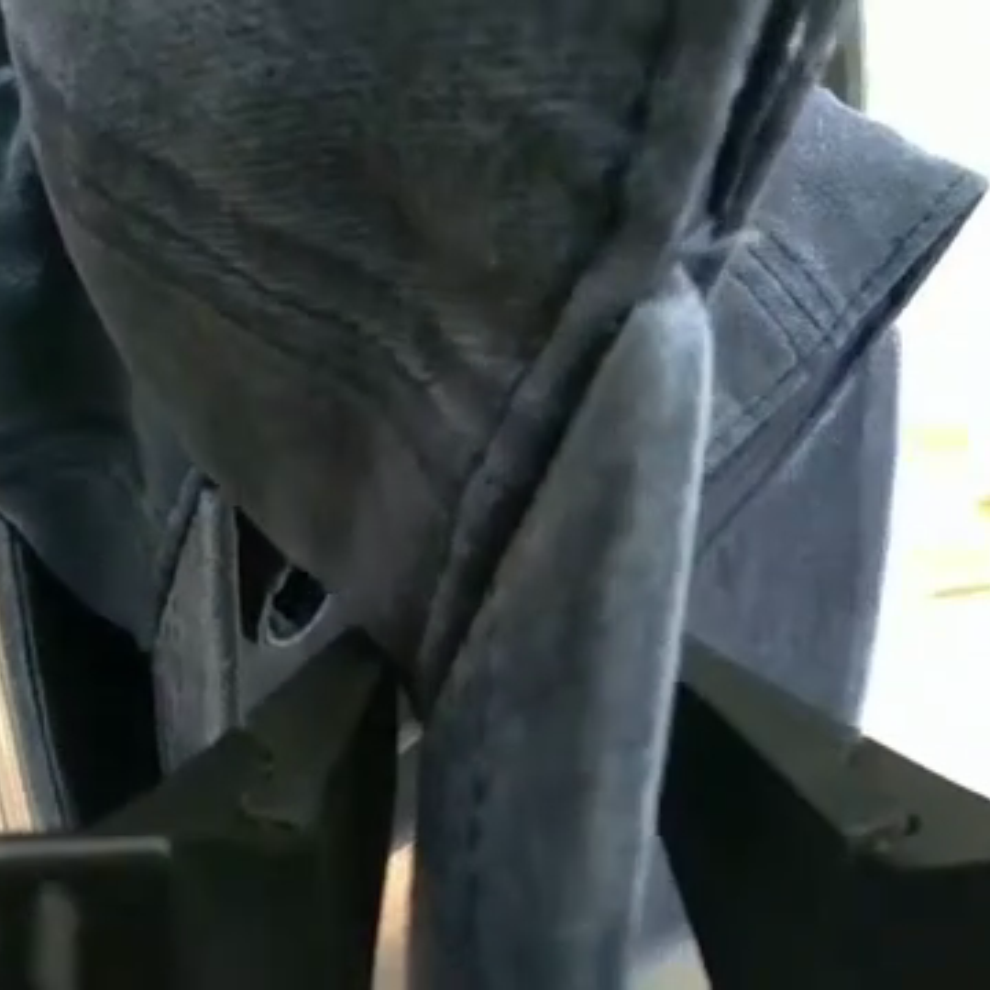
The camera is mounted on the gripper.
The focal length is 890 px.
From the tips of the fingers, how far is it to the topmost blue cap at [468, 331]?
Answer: Estimated at 0.047 m.
